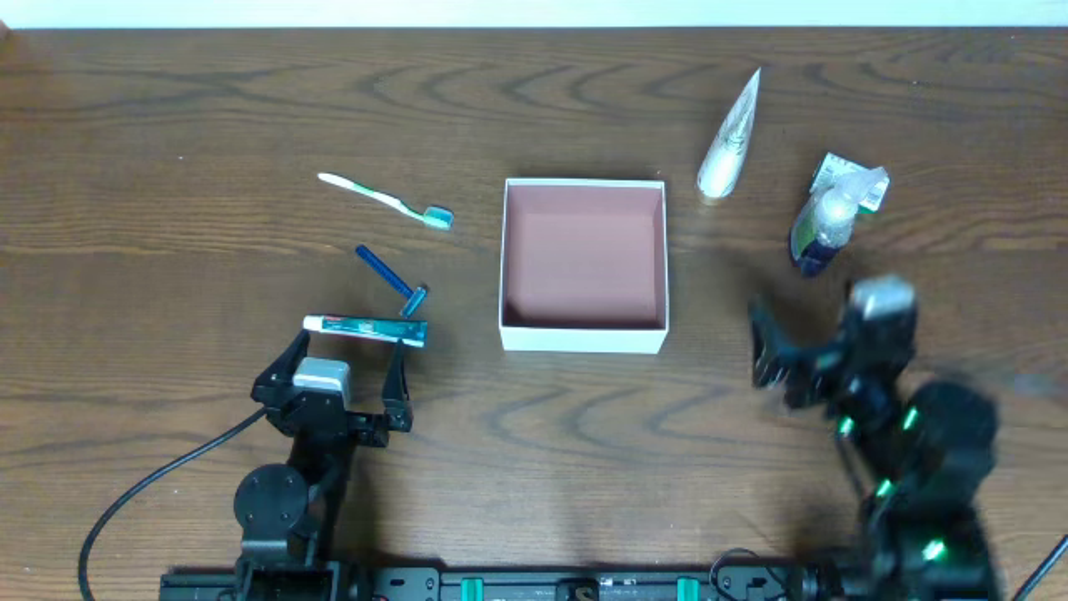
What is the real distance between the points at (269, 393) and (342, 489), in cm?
11.2
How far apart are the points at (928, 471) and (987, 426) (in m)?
0.049
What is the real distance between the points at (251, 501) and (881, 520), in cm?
47.8
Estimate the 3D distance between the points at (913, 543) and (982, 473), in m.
0.070
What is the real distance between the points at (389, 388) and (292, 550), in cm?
16.8
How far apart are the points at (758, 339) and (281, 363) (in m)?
0.443
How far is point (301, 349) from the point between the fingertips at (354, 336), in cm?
5.4
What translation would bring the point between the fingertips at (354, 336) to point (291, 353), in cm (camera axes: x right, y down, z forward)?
-5.3, 1.4, -3.2
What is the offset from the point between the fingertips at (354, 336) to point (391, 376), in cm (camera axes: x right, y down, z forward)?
4.4, 3.6, -4.2
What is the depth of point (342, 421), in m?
0.688
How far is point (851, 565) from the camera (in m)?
0.698
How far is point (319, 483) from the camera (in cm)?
66.9
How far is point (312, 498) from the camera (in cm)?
61.0
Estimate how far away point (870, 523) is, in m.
0.566
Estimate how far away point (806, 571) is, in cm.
71.0
